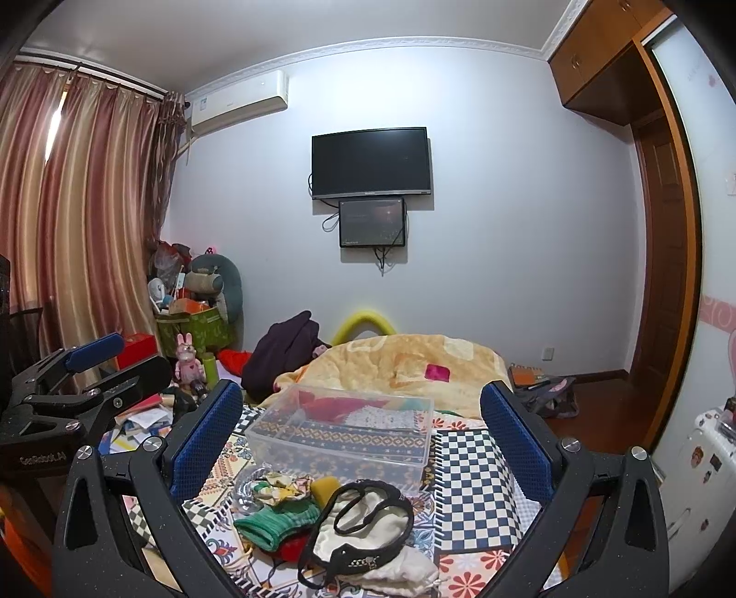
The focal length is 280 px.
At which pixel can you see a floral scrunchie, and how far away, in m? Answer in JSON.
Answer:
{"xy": [278, 485], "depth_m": 0.301}

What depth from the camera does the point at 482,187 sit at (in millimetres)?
1532

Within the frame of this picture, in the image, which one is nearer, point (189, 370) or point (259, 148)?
point (189, 370)

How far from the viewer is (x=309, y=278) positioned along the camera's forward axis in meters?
1.846

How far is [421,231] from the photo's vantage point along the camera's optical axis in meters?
1.660

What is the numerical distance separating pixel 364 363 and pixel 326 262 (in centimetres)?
96.7

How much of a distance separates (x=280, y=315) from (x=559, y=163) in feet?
7.255

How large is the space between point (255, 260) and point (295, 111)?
112.1 centimetres

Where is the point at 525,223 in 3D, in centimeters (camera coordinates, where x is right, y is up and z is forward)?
(104.4, 51.3, 152.0)

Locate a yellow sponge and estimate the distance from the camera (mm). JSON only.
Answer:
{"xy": [324, 489], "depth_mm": 280}

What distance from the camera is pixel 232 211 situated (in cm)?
185.7

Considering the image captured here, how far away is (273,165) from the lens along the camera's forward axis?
1740 millimetres

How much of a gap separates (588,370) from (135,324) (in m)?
3.290

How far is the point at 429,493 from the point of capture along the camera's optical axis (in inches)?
12.58

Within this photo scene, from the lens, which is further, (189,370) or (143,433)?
(189,370)

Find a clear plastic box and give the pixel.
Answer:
[342,434]

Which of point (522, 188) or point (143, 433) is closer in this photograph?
point (143, 433)

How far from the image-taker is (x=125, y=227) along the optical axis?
4.566ft

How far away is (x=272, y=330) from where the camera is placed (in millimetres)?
1262

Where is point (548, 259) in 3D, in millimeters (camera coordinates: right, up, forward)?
(1219, 298, 1532)
